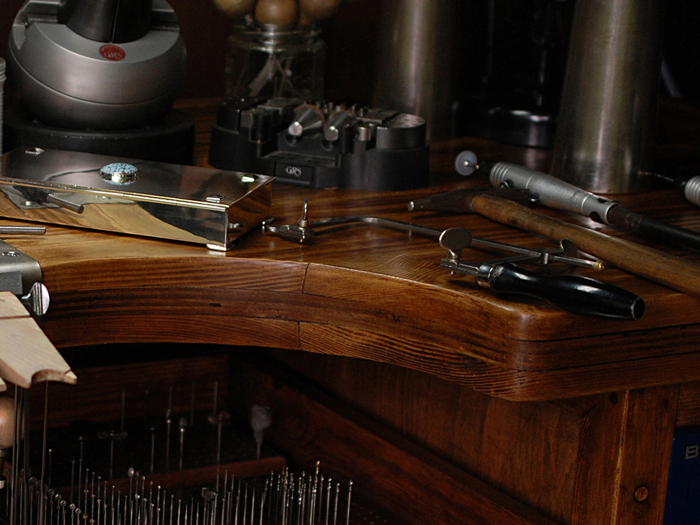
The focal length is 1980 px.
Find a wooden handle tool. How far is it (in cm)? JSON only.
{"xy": [611, 248], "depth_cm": 126.5}
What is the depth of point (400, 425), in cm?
150.0
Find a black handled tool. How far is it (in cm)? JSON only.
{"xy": [496, 269], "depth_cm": 119.4}
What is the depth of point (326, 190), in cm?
146.0
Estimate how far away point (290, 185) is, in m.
1.473
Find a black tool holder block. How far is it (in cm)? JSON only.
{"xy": [320, 157], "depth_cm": 146.4}
